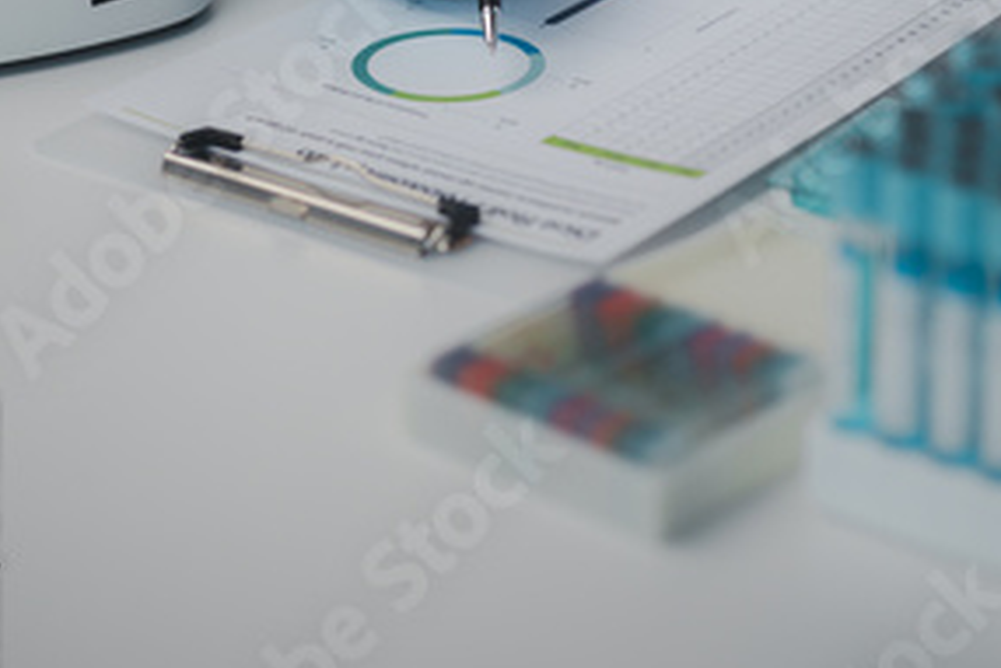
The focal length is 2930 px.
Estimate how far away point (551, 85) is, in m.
1.018
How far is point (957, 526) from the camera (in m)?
0.804
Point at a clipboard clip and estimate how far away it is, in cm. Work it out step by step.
Position in the image: (316, 201)
Endpoints: (169, 152), (467, 239)
Apparent size = sqrt((467 - 169)^2 + (239 - 152)^2) = 310 px
True size: about 10.0 cm
Depth = focal length * true size / apparent size = 2930 * 10.0 / 310 = 94.5 cm
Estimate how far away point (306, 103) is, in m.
1.006
